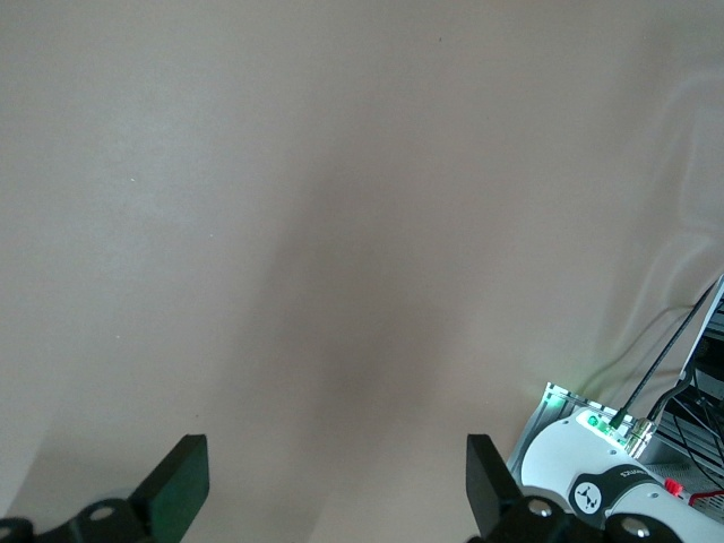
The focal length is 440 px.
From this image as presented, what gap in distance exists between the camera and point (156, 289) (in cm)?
46.5

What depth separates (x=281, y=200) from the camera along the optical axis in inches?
19.29

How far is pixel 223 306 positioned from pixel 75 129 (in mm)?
224

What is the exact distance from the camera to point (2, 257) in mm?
417

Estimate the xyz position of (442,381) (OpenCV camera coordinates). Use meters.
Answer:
(0.106, 0.145, 0.602)

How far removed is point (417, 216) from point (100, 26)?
379 millimetres

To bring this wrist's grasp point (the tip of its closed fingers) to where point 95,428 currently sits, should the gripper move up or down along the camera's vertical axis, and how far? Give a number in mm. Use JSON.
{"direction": "down", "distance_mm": 103}

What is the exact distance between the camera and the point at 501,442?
657 mm

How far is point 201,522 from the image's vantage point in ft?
1.734

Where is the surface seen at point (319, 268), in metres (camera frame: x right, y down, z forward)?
(-0.054, -0.009, 0.518)

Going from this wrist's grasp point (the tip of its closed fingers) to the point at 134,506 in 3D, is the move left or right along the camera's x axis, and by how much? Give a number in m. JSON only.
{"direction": "left", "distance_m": 0.050}

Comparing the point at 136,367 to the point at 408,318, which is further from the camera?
the point at 408,318

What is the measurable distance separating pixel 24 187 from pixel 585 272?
0.695 m

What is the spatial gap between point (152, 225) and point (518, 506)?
44.6 centimetres

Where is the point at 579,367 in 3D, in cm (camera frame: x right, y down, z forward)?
(33.3, 14.1, 67.8)

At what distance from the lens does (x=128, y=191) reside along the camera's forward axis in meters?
0.441

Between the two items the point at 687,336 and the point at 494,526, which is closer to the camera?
the point at 494,526

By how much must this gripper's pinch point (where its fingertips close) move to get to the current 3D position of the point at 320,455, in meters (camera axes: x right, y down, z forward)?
(-0.047, 0.168, 0.399)

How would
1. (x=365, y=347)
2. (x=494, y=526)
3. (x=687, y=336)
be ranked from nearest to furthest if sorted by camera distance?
(x=494, y=526)
(x=365, y=347)
(x=687, y=336)

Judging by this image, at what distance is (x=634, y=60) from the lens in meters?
0.608

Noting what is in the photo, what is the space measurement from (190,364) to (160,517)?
40.2cm

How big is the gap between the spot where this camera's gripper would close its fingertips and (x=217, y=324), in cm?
36.3

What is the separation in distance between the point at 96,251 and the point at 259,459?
304mm

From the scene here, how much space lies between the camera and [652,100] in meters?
0.630

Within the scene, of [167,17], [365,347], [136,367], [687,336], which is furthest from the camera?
[687,336]

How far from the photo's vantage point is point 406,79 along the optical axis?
511 millimetres
